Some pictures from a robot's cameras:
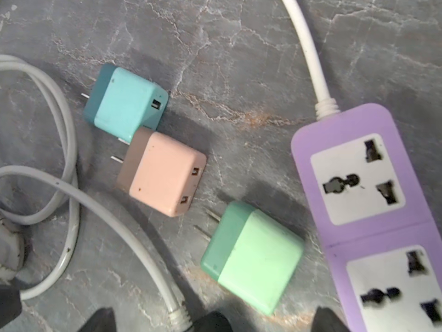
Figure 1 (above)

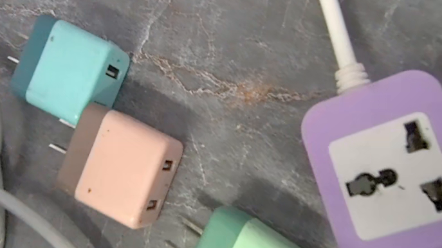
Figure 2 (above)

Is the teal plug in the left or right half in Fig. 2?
Left
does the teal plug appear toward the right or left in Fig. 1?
Left
